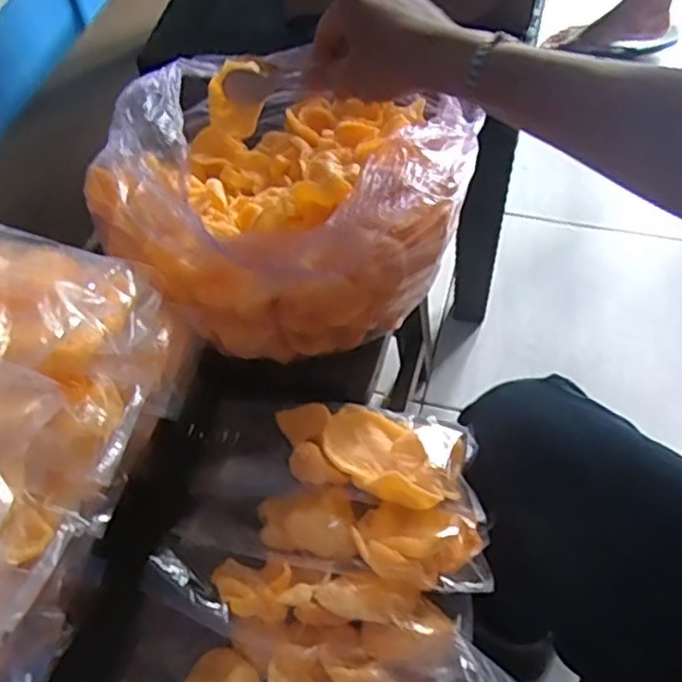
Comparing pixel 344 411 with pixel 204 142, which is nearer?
pixel 344 411

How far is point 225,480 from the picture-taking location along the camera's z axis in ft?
1.480

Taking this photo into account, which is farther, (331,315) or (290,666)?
(331,315)

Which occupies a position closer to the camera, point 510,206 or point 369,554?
point 369,554

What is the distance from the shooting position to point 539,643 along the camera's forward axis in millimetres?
473

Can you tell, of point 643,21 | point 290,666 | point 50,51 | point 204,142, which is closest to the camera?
point 290,666

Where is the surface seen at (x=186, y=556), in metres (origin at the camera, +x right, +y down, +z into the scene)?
(-0.095, 0.132, 0.416)

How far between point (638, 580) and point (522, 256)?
0.686 meters

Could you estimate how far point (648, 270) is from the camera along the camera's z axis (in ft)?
3.307

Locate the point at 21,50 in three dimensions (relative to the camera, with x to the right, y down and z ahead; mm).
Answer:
(-532, -484, 1130)

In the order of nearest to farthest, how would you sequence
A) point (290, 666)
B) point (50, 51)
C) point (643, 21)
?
1. point (290, 666)
2. point (50, 51)
3. point (643, 21)

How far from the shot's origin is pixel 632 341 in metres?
1.015

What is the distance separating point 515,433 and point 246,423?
0.198 metres

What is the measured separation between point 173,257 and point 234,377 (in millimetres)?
105

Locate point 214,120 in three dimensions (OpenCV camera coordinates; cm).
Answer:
(-10.0, -17.4, 53.5)

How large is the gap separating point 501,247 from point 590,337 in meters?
0.200

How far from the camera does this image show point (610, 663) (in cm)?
46.3

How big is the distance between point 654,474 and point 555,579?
4.00 inches

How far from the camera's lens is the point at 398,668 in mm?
388

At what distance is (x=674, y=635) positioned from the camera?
45.9 centimetres

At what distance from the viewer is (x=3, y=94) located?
3.647 feet

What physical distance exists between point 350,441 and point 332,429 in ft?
0.051

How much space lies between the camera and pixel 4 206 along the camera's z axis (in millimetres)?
1051
